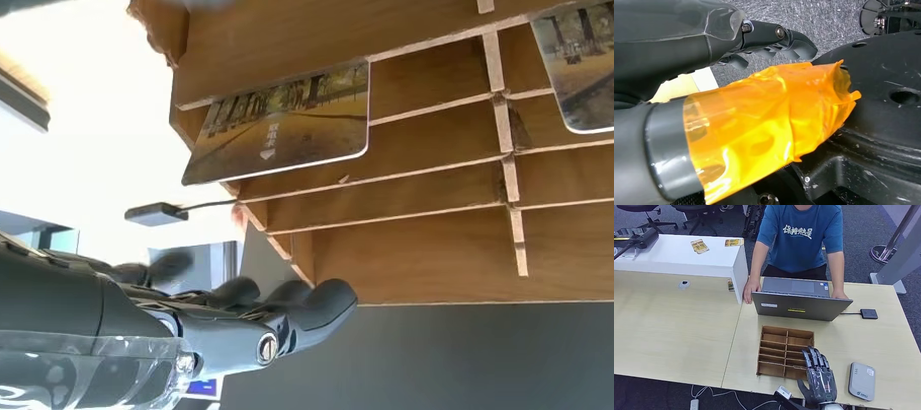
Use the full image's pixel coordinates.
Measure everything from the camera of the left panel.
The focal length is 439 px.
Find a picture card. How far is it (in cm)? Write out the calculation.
Position in the image: (279, 121)
Opposite edges: (191, 146), (367, 106)
Size in the image = sqrt((367 - 191)**2 + (146 - 106)**2) = 180 px
Actual size ~ 5.7 cm
Depth = focal length * actual size / size in the image = 439 * 5.7 / 180 = 13.9 cm
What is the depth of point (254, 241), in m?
0.407
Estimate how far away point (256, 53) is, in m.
0.153
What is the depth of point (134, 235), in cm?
71.5
